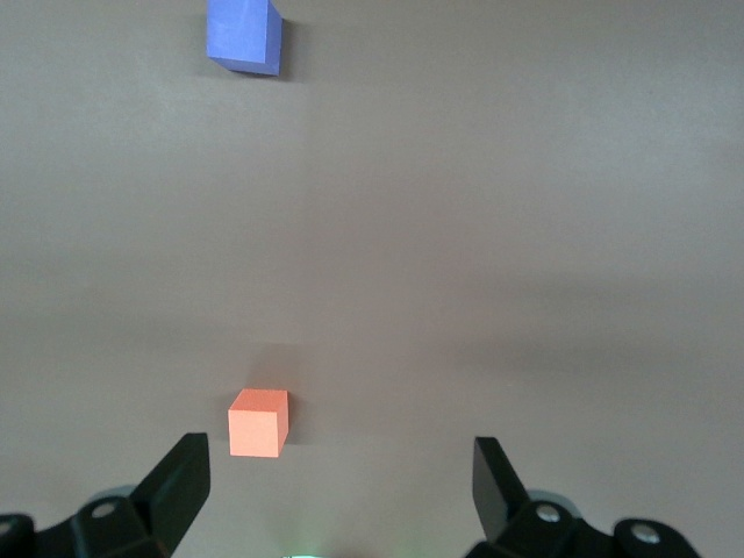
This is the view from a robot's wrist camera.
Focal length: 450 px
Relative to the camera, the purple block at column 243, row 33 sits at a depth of 44.3 cm.
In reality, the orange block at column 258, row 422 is 7.6 cm wide.
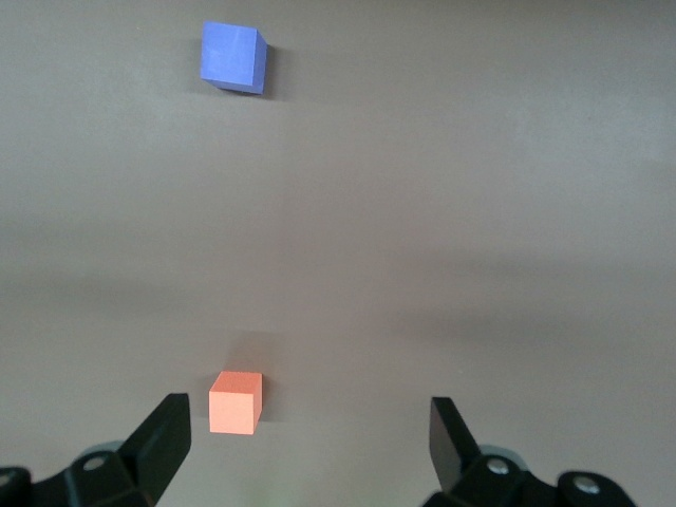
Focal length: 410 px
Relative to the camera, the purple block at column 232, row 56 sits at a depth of 45.3 cm.
